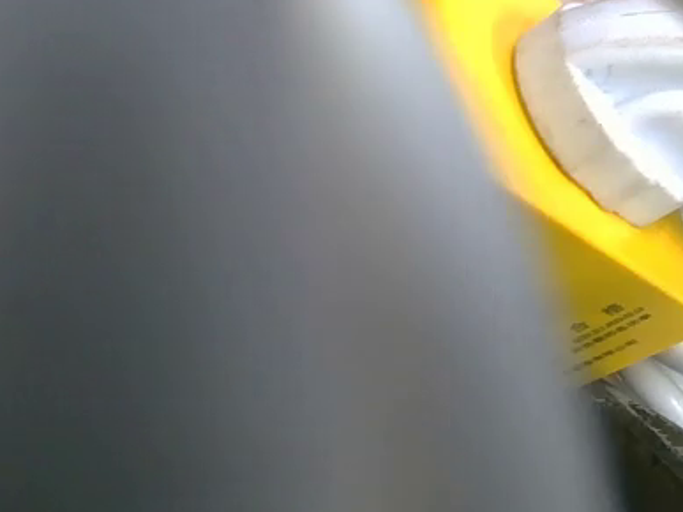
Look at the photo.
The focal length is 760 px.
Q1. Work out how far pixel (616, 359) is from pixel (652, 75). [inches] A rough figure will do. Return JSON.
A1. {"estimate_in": 2}

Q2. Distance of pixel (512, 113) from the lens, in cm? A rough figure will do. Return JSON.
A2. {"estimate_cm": 11}

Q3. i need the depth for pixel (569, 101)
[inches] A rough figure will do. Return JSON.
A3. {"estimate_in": 4}

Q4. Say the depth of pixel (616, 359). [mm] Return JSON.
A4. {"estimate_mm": 119}

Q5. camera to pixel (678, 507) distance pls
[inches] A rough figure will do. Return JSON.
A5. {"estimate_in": 3}

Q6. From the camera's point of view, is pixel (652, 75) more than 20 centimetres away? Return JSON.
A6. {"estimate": false}

